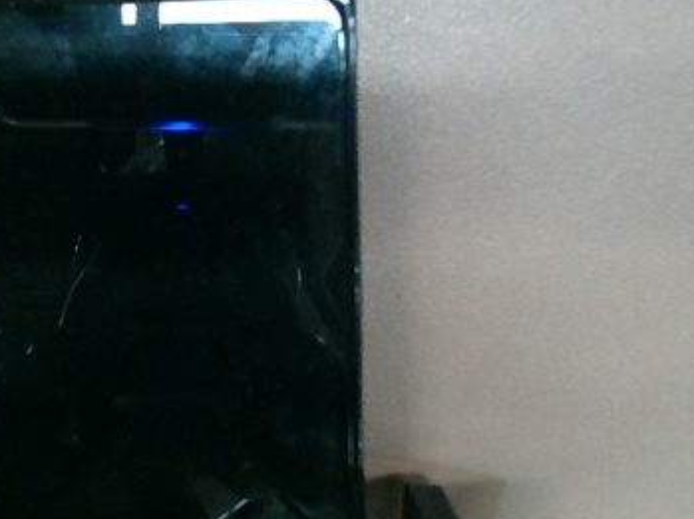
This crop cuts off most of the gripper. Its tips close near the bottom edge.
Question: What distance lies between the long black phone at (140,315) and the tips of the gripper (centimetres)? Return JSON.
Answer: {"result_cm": 6.1}

